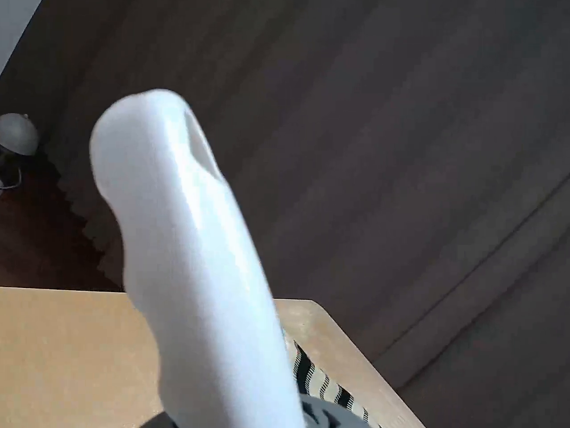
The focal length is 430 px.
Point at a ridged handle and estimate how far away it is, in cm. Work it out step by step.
Location: (201, 300)
Opposite edges: (147, 324), (268, 284)
Span in pixels = sqrt((268 - 147)**2 + (324 - 284)**2) = 127 px
Physical span ~ 2.8 cm
Distance = focal length * physical span / span in pixels = 430 * 2.8 / 127 = 9.5 cm
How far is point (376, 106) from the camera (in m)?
1.117
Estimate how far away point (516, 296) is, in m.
0.929
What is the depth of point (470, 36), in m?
1.005
